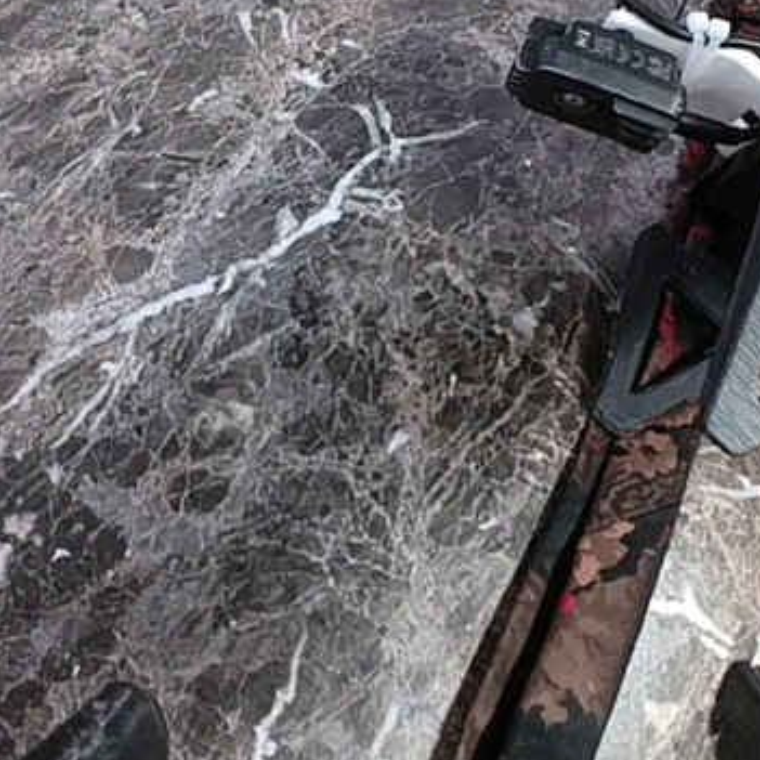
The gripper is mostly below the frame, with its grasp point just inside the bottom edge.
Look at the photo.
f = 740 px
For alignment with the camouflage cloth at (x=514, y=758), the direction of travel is right.
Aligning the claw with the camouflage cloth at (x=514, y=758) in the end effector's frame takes 0.9 inches to the right and 4.2 inches down.
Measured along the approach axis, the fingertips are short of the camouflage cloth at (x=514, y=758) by 2.5 inches.
